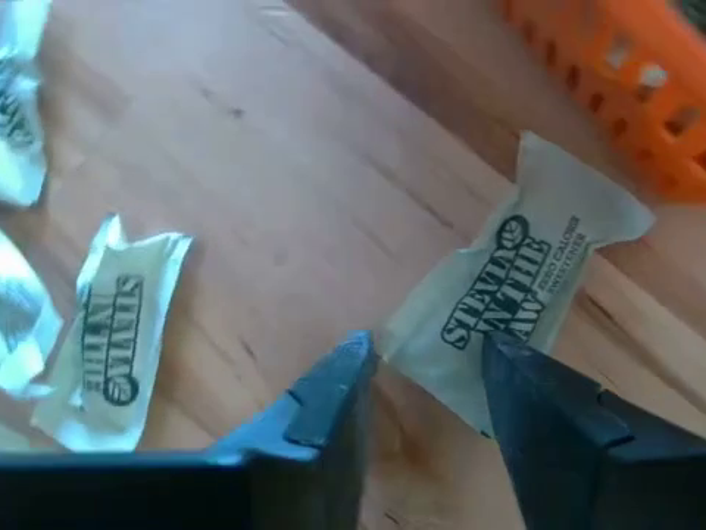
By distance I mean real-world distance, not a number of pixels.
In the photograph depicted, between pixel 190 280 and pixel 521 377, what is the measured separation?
65 millimetres

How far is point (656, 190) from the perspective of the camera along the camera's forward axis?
0.264ft

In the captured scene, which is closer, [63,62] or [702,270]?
[702,270]

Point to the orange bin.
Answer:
[677, 103]

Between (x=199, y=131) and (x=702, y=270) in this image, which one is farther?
(x=199, y=131)

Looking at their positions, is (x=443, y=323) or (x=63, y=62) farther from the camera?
(x=63, y=62)

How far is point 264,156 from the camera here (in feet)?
0.313

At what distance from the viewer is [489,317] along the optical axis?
0.286 feet

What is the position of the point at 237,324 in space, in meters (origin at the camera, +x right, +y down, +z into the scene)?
(-0.022, 0.012, 0.095)

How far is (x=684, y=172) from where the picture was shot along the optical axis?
73 mm

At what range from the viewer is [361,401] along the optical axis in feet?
0.274

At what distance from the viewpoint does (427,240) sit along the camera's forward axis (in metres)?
0.089

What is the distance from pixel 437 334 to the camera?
3.49 inches

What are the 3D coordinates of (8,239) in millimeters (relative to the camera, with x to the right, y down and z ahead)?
(-72, -5, 105)

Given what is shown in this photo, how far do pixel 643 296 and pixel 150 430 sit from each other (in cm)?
9.7

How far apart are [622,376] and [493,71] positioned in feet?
0.204

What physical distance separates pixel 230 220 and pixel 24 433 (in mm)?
64

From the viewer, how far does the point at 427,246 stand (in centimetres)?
8.9
